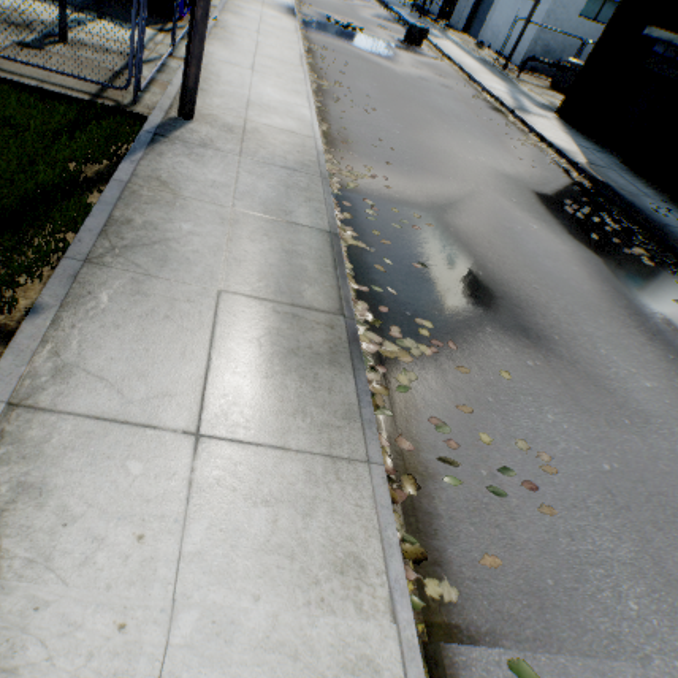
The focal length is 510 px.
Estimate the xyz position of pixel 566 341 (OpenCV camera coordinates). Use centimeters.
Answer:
(293, 3, 707)

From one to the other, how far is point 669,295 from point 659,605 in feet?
22.7

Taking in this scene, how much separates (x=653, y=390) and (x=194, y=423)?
230 inches

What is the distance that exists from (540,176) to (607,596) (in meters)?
11.4

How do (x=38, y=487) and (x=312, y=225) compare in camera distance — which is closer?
(x=38, y=487)

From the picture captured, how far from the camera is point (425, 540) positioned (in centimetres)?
388

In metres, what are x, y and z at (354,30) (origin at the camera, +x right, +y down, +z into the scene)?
(0.57, -14.17, 23.77)

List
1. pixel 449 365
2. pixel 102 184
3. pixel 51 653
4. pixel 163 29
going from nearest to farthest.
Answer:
pixel 51 653
pixel 449 365
pixel 102 184
pixel 163 29

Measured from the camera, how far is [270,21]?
1808cm

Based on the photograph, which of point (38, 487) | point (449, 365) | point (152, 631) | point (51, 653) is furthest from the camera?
point (449, 365)

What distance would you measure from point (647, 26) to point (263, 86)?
1292 centimetres

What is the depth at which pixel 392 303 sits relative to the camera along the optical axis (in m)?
6.35

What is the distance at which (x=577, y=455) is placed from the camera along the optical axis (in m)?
5.30

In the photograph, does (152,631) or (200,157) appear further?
(200,157)

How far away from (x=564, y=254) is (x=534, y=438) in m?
5.38

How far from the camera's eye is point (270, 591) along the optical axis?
2.96 meters

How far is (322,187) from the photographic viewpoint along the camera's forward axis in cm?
792

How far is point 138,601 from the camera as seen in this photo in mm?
2648

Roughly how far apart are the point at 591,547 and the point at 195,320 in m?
3.87

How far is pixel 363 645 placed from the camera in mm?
2933

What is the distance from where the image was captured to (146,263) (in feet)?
16.3

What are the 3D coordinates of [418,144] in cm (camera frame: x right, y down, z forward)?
(180, -453, 1223)

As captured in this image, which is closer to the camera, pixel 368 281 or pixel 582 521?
pixel 582 521
